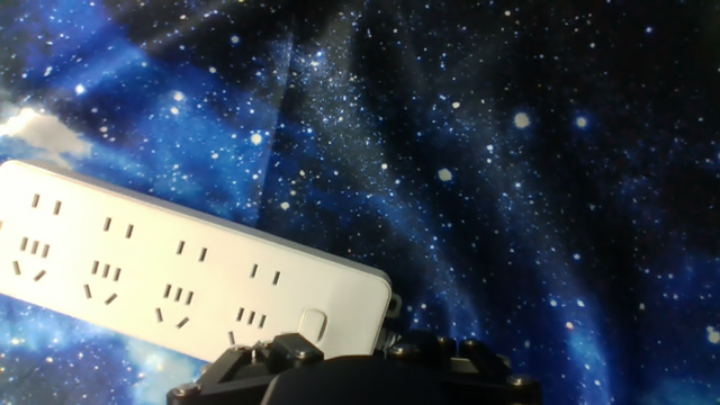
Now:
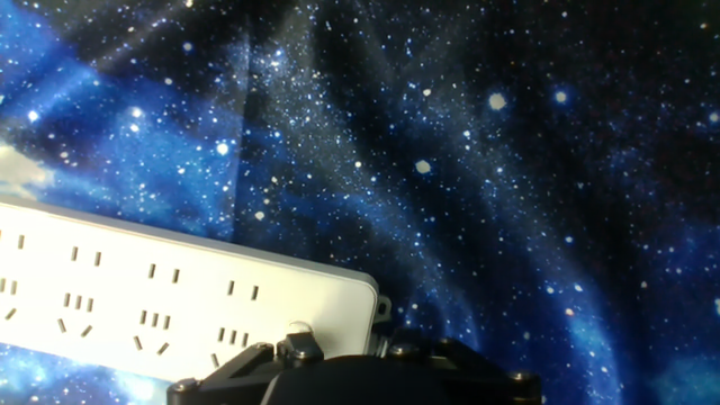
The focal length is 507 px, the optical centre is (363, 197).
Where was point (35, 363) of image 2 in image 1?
[54, 326]
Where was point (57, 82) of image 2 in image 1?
[107, 60]
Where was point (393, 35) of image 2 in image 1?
[429, 48]
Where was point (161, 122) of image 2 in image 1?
[200, 107]
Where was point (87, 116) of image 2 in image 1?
[130, 95]
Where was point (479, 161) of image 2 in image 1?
[499, 175]
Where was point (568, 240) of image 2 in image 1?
[576, 257]
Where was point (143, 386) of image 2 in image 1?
[156, 358]
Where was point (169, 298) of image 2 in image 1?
[194, 275]
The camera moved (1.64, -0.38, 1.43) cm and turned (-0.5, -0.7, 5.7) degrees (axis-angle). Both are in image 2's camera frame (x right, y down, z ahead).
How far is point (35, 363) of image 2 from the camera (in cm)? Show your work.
In image 1: (54, 326)
Lens distortion: small
Corrected for the turn = (54, 326) rotated by (0.5, 0.7, -5.7) degrees = (77, 350)
Parallax in x = 77 - 35 = 42 px
Pixels from centre = 77 - 363 = -286 px
Depth = (focal length * move right - pixels from centre * move ahead) / parallax = (507 * 1.64 - (-286) * 1.43) / 42 = (831.48 - (-408.98)) / 42 = 1240.46 / 42 = 29.5 cm
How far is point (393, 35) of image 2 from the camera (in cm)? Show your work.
In image 1: (429, 48)
Lens distortion: small
Corrected for the turn = (429, 48) rotated by (0.5, 0.7, -5.7) degrees = (420, 37)
Parallax in x = 420 - 393 = 27 px
Pixels from centre = 420 - 363 = 57 px
Depth = (focal length * move right - pixels from centre * move ahead) / parallax = (507 * 1.64 - 57 * 1.43) / 27 = (831.48 - 81.51) / 27 = 749.97 / 27 = 27.8 cm
